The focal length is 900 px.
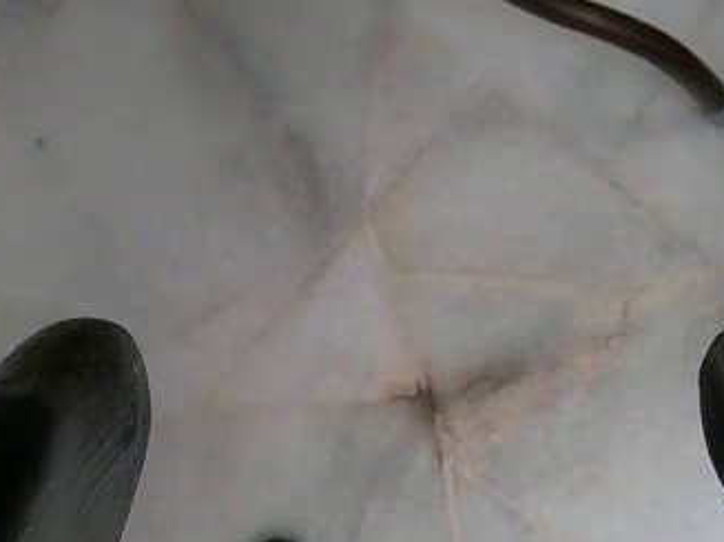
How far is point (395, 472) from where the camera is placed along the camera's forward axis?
656 mm

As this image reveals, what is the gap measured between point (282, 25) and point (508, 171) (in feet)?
0.71

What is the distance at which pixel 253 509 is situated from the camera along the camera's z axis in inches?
25.54

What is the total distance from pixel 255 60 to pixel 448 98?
0.514ft

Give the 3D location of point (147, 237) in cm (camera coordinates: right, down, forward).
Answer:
(-16.8, -2.6, 68.7)

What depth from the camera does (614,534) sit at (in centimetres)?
65.1

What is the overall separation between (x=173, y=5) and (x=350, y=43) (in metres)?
0.15

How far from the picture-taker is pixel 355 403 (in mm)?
666

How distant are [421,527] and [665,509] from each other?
0.574 ft

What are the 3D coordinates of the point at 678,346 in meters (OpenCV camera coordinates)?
(0.234, 0.056, 0.681)

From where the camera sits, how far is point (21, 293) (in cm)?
67.6

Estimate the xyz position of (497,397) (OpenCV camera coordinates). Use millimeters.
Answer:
(99, 94, 669)

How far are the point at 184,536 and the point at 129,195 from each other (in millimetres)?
265

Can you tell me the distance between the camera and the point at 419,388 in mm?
669

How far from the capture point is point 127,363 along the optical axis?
3.75 inches

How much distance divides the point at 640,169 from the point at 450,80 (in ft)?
0.53

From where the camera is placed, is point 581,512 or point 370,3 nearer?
point 581,512

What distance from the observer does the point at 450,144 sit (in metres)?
0.71

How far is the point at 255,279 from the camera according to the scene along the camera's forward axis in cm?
68.3
